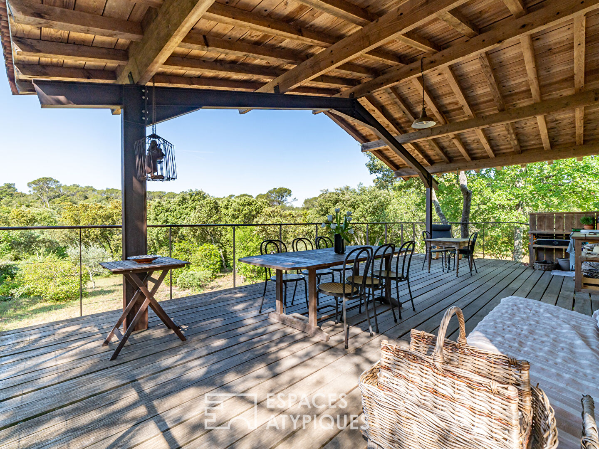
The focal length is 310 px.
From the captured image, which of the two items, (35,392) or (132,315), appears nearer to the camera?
(35,392)

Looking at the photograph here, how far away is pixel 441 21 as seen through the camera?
334 cm

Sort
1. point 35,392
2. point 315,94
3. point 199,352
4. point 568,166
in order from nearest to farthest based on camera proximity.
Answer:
point 35,392 < point 199,352 < point 315,94 < point 568,166

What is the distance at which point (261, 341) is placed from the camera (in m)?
2.58

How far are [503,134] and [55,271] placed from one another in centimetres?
1879

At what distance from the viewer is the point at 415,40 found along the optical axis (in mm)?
3448

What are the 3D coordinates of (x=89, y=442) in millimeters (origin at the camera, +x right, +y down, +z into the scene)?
(-978, 1018, 1406)

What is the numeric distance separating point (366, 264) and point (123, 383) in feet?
6.66

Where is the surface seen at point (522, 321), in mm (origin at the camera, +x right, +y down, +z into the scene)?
(1418, 622, 2040)

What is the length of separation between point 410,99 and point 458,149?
6.84ft

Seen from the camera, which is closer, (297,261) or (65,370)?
(65,370)

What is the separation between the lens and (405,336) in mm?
2730

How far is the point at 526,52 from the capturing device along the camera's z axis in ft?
12.5

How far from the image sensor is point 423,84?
467 cm

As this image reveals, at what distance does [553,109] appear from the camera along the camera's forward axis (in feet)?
15.0

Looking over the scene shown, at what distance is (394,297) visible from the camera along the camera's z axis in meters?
4.01

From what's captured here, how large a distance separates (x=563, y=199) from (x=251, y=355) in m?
15.7

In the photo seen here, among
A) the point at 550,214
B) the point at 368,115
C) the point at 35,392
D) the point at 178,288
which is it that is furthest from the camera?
the point at 178,288

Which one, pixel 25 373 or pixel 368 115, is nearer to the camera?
pixel 25 373

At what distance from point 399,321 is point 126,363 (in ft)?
7.97

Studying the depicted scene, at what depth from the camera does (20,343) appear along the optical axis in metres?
2.50

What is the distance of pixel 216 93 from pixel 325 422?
10.3ft

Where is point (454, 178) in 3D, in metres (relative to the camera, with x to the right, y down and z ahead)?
(6.95, -2.06, 14.24)
